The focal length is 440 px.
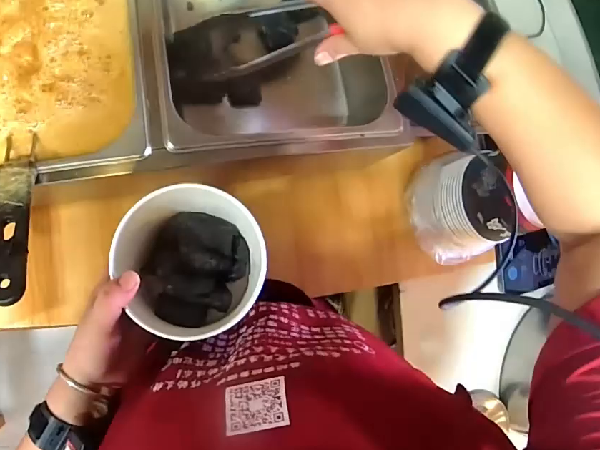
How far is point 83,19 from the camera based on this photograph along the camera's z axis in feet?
1.302

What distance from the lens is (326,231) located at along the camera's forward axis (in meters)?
0.619

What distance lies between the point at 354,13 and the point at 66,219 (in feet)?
1.453

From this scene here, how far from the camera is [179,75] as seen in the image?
50.6 cm

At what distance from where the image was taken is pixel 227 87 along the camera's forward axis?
20.25 inches

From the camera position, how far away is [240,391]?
0.250m

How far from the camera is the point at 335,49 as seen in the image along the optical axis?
14.96 inches

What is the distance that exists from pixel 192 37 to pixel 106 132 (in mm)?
191

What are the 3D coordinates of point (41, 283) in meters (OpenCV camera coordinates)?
(-0.341, 0.081, 0.511)

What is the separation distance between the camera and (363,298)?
1.031 metres

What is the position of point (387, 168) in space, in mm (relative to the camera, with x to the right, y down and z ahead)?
(137, -85, 667)

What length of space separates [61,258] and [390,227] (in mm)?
477

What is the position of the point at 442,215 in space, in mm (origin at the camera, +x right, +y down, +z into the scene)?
(204, -12, 600)

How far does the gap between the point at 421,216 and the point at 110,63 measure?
0.469 metres

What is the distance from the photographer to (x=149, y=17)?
1.354 ft

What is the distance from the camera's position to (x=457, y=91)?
0.286m
